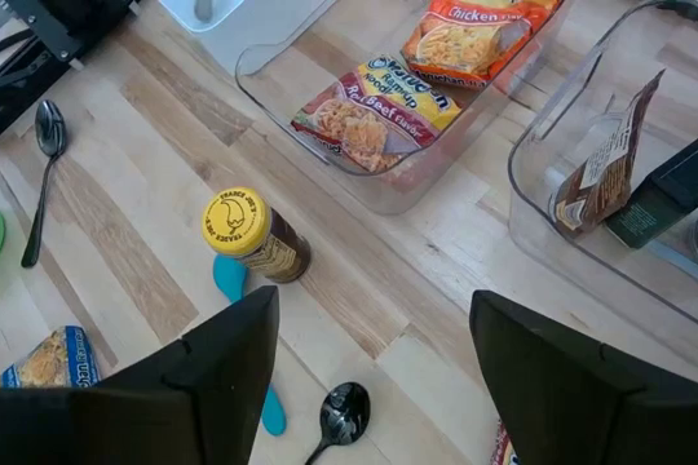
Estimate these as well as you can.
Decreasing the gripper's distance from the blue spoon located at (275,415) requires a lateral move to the left.
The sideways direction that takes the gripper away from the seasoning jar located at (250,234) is right.
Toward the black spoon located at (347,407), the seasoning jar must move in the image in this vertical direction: down.
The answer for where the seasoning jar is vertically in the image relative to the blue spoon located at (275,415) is up.
